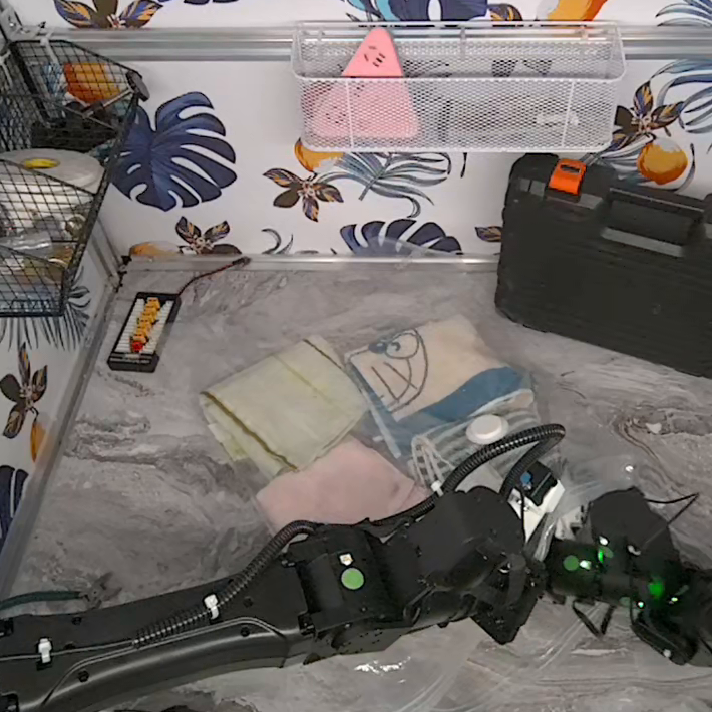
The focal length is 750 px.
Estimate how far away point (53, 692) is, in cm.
41.9
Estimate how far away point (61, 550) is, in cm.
92.8
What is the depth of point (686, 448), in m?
1.020
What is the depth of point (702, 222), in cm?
90.1
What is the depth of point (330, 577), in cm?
51.1
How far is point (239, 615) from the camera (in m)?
0.476
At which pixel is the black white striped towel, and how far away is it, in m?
(434, 455), 0.953 m
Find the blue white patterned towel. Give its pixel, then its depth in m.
(442, 394), 1.035 m
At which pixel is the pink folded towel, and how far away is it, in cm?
(329, 490), 92.1 cm
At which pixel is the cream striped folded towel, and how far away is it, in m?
(297, 401), 1.029 m
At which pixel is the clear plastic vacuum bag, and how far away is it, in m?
(378, 419), 1.019 m
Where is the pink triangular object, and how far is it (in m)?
(372, 103), 0.889 m
